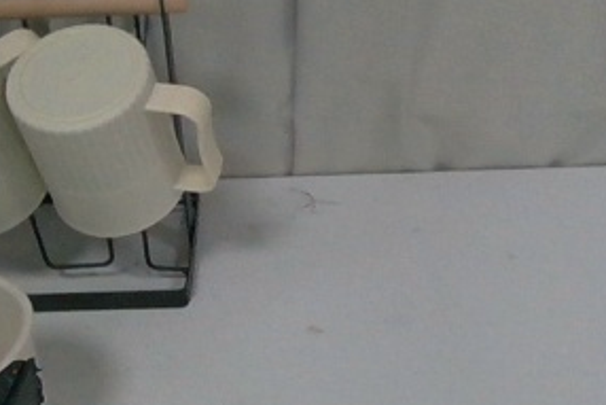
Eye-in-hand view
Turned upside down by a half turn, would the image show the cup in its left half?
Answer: no
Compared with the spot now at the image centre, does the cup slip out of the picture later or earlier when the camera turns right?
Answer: earlier
